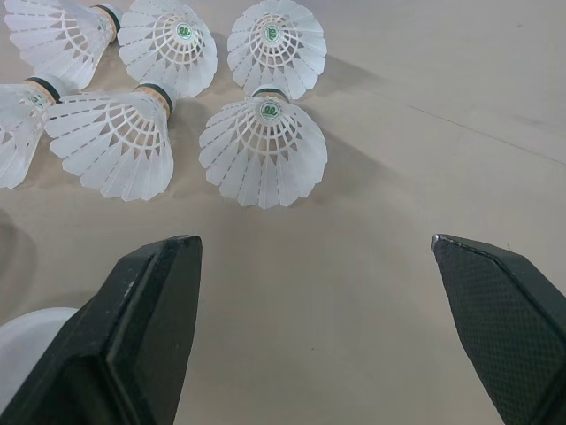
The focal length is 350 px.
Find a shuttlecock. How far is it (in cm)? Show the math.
Pixel: (168, 44)
Edge pixels: (122, 25), (216, 64)
Size in pixels = sqrt((216 - 122)^2 + (64 - 25)^2) = 102 px
Real size ≈ 7.1 cm
Distance = focal length * real size / size in pixels = 350 * 7.1 / 102 = 24.4 cm
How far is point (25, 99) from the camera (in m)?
0.21
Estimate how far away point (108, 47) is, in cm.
26.0
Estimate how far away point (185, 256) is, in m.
0.08
